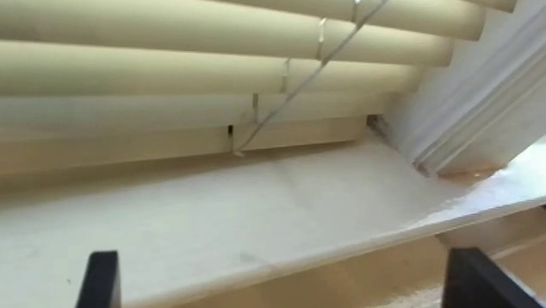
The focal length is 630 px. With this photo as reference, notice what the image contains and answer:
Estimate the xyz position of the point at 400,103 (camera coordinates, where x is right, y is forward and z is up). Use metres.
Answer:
(0.073, 0.395, 0.030)

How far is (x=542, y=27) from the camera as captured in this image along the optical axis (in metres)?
0.357

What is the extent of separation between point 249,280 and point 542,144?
0.452 m

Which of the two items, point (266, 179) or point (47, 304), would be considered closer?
point (47, 304)

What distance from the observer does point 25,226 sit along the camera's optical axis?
0.631 ft

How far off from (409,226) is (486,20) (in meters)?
0.117

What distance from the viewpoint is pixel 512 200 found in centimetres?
46.4

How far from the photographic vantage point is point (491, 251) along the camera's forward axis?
3.509ft

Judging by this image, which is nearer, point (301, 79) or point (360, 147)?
point (301, 79)

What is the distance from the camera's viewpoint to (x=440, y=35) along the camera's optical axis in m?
0.326

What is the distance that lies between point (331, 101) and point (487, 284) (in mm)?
180

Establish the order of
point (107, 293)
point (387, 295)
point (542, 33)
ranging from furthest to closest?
1. point (387, 295)
2. point (542, 33)
3. point (107, 293)

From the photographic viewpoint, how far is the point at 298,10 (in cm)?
23.0

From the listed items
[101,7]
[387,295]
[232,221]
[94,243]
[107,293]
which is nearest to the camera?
[107,293]

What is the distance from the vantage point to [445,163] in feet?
1.349

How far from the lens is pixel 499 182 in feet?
1.553

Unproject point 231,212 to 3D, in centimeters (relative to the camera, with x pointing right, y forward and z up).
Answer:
(-1.8, 26.3, -2.4)

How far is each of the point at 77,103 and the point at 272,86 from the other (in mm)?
94

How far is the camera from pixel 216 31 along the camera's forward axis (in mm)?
214

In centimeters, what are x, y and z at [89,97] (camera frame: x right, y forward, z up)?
(-5.9, 19.8, 1.9)

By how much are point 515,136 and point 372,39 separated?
202 millimetres

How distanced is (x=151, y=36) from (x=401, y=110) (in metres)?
0.236

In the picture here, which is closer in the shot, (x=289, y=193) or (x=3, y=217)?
(x=3, y=217)
